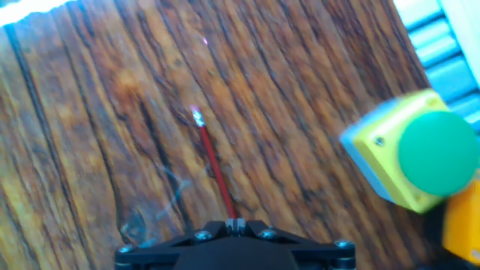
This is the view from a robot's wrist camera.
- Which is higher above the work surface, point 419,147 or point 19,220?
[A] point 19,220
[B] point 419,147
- [B]
